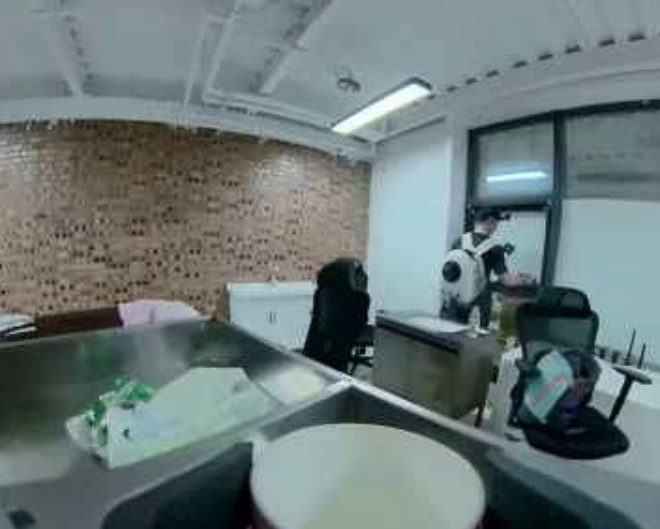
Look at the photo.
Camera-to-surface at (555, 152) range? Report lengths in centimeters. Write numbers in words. Two hundred eight centimetres.
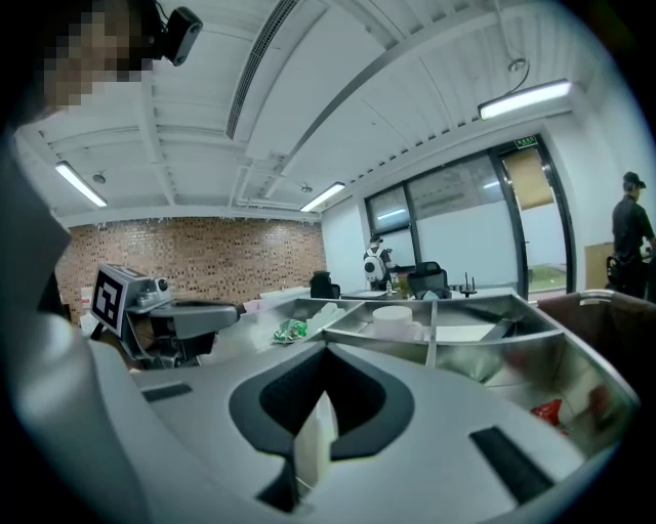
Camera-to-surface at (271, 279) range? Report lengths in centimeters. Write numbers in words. Three hundred thirty-five centimetres.
